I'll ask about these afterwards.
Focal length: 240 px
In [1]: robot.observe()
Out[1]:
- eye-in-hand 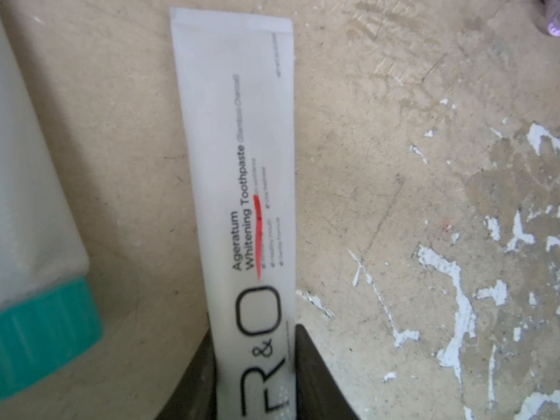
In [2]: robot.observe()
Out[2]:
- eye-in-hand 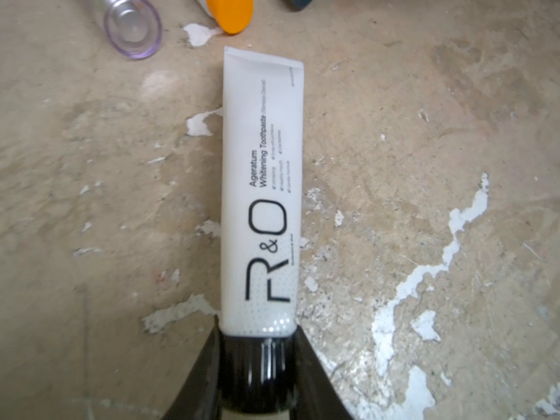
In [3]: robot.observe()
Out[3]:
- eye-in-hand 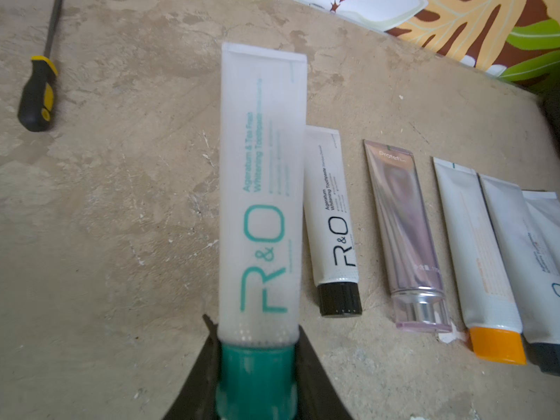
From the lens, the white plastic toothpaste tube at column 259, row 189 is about 93 mm away.
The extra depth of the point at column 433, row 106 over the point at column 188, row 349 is 150 mm.
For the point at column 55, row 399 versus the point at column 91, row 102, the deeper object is the point at column 91, row 102.
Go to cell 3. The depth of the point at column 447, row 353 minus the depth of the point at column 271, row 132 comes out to 93 mm.
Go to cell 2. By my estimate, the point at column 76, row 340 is 103 mm from the camera.
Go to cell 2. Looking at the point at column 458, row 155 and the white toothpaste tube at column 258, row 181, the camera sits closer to the white toothpaste tube at column 258, row 181.
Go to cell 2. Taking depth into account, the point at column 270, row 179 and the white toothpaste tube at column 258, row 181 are 5 mm apart.
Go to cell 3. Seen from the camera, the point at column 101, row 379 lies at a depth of 131 mm.
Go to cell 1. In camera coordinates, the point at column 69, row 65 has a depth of 79 mm.
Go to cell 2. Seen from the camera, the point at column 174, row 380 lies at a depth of 107 mm.
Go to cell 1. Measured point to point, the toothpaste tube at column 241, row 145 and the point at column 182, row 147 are 28 mm apart.
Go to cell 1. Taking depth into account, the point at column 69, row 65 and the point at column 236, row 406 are 126 mm apart.
